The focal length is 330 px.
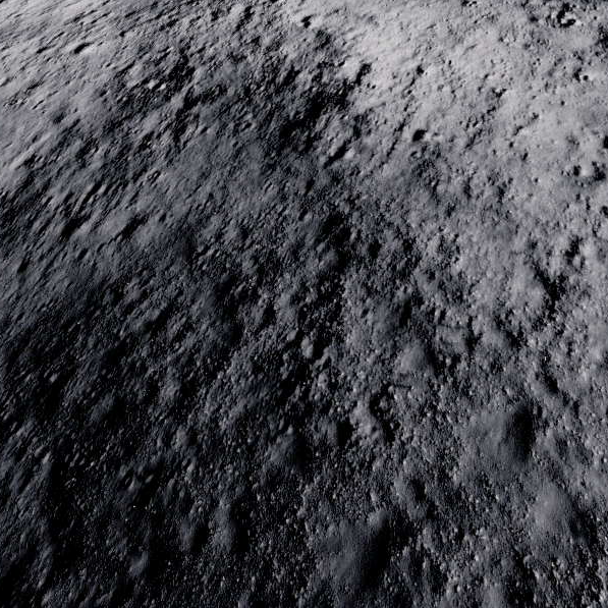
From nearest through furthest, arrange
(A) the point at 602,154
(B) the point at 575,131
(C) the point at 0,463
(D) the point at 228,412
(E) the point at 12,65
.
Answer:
(D) the point at 228,412
(C) the point at 0,463
(A) the point at 602,154
(B) the point at 575,131
(E) the point at 12,65

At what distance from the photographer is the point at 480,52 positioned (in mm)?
16547

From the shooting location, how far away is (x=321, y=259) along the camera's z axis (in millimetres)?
10950

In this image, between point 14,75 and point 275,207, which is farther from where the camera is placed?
point 14,75

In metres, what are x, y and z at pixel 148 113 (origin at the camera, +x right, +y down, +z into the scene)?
(-8.14, -10.00, 17.16)

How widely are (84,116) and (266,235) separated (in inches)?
570

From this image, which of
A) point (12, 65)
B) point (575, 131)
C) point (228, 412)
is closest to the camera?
point (228, 412)

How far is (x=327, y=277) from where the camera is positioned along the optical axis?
34.6 feet

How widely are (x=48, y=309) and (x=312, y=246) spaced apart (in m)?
10.1

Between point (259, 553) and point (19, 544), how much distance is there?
665cm

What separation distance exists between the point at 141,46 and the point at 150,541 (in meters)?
27.1

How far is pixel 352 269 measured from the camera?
10521mm

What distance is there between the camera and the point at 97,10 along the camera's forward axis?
25.6 metres

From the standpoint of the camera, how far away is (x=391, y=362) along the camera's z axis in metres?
8.83

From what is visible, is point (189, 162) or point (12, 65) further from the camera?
point (12, 65)

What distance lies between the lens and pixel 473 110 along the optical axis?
13.9m

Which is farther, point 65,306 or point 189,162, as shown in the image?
point 189,162

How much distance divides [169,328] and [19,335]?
6.07m

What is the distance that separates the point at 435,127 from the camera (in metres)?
13.5

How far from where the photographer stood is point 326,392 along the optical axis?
345 inches

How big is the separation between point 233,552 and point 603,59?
2481 centimetres

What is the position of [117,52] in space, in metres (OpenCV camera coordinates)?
(-12.05, -16.34, 21.22)

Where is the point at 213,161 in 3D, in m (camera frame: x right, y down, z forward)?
(-4.00, -6.35, 14.50)
